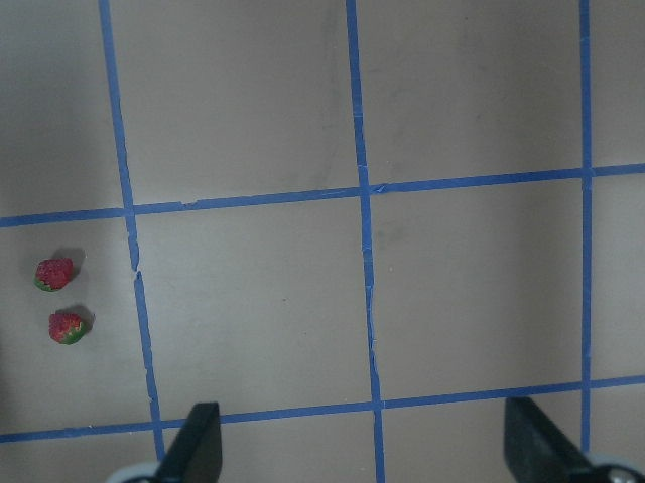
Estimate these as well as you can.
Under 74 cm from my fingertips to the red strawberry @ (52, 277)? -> yes
